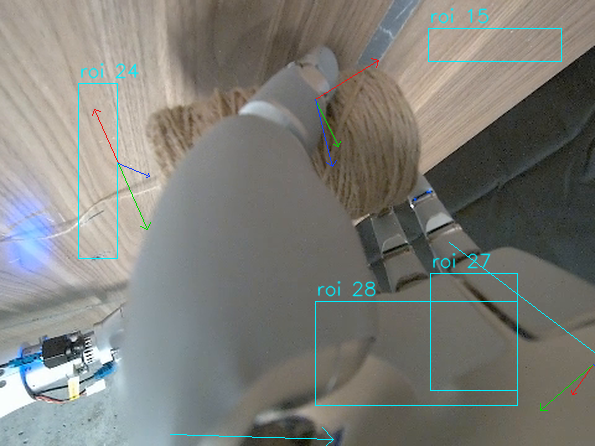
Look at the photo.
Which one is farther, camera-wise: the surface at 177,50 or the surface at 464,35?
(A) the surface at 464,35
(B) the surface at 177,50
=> A
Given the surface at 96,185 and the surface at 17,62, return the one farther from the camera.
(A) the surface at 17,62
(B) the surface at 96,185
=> B
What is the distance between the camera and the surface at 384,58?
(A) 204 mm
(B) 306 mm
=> A
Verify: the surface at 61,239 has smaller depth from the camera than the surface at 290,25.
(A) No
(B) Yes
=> A
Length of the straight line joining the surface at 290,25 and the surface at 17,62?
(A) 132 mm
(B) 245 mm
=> A
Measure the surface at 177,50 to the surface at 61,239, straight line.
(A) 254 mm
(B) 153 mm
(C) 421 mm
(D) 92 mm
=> A
